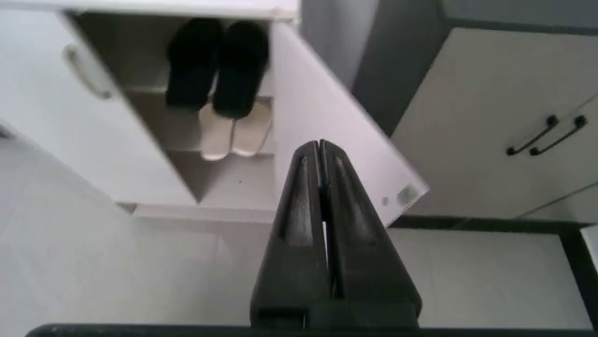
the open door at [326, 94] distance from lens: 35.0 centimetres
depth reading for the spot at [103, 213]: 113.7 centimetres
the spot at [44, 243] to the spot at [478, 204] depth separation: 18.7 centimetres
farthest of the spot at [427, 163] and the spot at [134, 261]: the spot at [134, 261]
